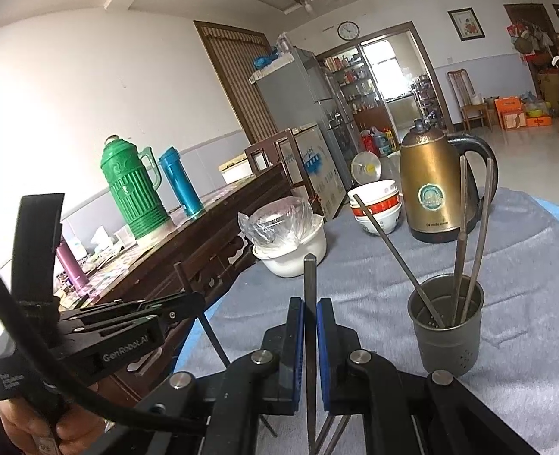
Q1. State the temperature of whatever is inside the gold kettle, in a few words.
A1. Can't tell from the photo

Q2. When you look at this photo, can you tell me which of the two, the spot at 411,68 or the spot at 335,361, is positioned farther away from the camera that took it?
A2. spot at 411,68

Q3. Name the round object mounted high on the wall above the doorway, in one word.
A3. Clock

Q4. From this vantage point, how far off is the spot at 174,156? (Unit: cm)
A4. 78

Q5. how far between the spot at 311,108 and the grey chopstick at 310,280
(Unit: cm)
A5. 301

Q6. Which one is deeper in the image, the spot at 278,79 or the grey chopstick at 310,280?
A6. spot at 278,79

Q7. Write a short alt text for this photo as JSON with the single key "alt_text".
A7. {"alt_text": "A black gripper over a grey cloth-covered table with a gold kettle, bowls and a cup of thin sticks in a home"}

